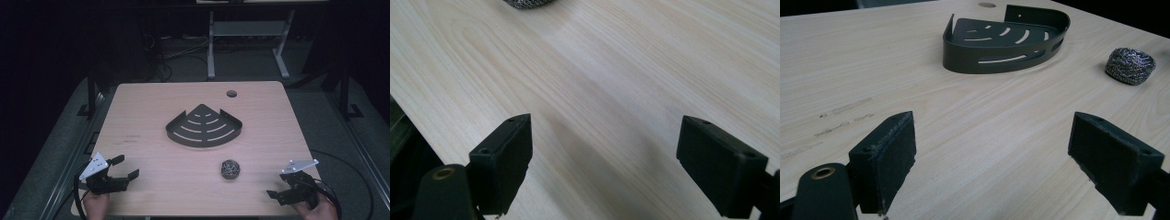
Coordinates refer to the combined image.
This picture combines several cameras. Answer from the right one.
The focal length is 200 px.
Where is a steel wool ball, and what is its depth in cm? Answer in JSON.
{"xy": [1130, 64], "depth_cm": 28.6}
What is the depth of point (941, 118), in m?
0.215
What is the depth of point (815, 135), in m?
0.186
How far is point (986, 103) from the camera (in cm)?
24.1
